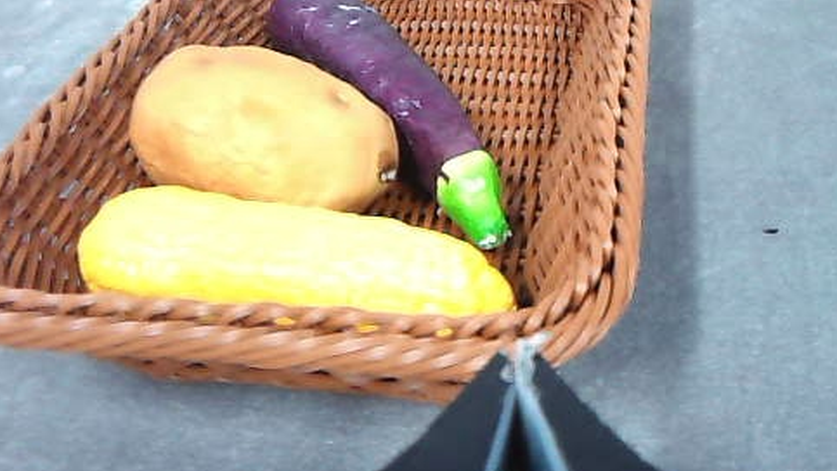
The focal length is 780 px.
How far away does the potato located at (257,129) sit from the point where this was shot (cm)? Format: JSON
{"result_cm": 23.8}
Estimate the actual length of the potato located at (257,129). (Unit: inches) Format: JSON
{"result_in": 3.4}
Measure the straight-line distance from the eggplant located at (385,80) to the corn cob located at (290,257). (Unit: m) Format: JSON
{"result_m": 0.088}
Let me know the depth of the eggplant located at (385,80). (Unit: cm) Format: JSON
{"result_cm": 27.9}
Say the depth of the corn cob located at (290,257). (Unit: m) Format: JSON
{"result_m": 0.217}
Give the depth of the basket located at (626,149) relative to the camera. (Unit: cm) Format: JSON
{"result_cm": 22.4}
